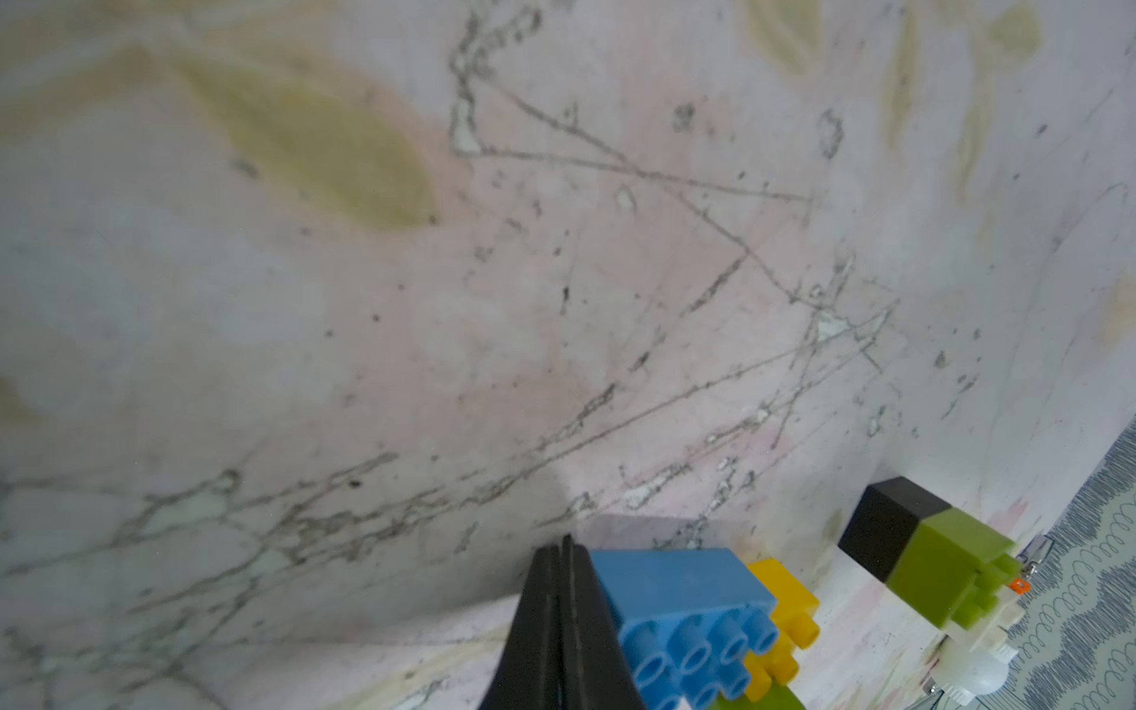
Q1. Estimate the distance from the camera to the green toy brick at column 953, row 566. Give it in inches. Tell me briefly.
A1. Somewhere near 5.6 inches.

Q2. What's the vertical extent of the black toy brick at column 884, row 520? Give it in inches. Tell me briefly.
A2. Its top is 0.6 inches up.

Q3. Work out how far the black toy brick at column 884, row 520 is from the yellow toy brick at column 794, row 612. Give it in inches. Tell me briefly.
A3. About 2.6 inches.

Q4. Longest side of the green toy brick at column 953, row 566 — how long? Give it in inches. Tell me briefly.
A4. About 1.6 inches.

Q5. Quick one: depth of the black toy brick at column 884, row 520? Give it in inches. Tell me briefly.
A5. About 6.3 inches from the camera.

